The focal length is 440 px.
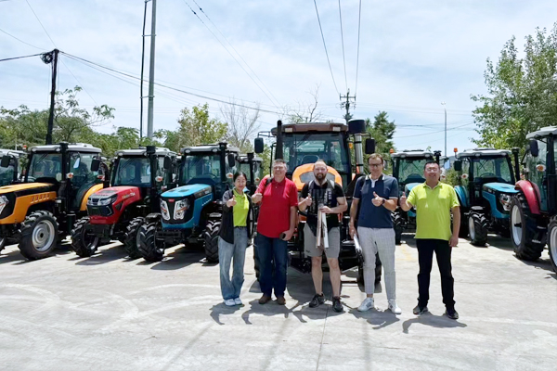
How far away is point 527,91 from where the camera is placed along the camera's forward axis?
59.4 ft

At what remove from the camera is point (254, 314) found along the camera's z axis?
17.8ft

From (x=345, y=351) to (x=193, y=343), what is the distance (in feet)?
5.01

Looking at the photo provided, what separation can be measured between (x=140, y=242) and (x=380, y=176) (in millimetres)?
5478

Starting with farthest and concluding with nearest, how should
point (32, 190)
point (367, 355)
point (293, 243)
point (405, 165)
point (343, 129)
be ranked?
1. point (405, 165)
2. point (32, 190)
3. point (343, 129)
4. point (293, 243)
5. point (367, 355)

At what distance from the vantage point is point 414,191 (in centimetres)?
549

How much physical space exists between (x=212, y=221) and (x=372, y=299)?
14.4 ft

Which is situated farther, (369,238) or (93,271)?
(93,271)

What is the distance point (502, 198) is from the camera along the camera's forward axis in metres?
10.6

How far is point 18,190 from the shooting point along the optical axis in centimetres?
944

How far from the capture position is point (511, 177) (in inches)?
481

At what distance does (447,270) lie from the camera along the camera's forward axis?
5.25 m

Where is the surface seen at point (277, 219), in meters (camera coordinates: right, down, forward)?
(-0.02, 0.44, 5.63)

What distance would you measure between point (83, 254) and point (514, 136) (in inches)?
682

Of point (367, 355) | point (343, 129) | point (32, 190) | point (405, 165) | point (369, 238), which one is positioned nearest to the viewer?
point (367, 355)

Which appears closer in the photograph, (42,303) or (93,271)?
(42,303)

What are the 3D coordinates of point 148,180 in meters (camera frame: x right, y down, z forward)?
(-3.22, -0.13, 10.82)

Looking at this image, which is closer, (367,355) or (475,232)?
(367,355)

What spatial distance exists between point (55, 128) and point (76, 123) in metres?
1.69

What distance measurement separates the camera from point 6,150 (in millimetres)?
11680

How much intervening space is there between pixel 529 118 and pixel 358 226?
1513cm

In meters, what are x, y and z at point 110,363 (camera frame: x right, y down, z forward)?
(-1.52, 1.61, 3.96)

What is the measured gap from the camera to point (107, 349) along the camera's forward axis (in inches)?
170
